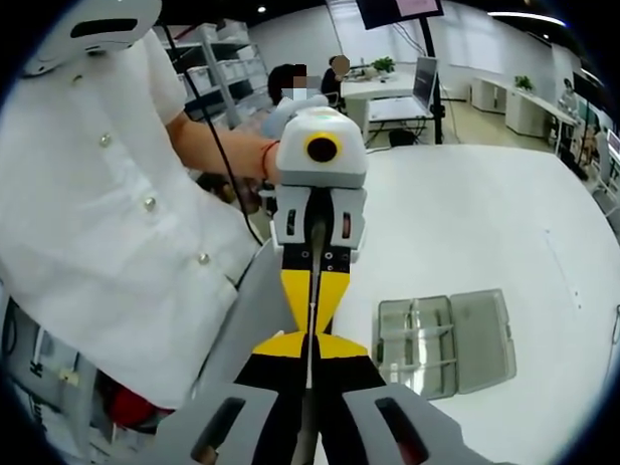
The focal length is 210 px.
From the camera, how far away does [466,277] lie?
316mm

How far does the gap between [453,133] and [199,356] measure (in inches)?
129.59

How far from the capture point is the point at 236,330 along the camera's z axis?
0.240 m

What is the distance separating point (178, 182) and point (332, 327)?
31.9cm

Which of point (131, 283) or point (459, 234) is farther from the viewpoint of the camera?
point (459, 234)

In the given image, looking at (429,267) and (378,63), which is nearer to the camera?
(429,267)

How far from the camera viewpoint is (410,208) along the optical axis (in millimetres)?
481

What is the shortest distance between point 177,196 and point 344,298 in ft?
1.030

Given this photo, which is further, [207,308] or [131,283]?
[207,308]

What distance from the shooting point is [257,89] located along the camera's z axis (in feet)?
8.307

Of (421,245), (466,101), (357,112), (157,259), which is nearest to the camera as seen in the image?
(157,259)

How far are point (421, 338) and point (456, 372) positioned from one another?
91 mm

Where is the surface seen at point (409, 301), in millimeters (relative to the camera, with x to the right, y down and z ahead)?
(153, 105, 289)

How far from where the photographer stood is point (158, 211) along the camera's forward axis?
0.160 metres

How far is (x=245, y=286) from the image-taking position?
27.3 centimetres

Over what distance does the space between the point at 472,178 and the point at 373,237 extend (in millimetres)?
399

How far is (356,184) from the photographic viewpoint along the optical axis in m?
0.179

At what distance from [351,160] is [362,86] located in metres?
2.437

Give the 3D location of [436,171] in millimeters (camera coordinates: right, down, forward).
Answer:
(390, -192, 555)

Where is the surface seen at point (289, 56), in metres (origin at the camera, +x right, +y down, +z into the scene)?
(-0.385, -3.398, 3.050)

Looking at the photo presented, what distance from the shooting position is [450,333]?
0.239m

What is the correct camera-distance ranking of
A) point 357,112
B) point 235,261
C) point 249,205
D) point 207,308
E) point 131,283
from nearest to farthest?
point 131,283, point 207,308, point 235,261, point 249,205, point 357,112

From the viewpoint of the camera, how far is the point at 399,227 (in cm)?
45.0
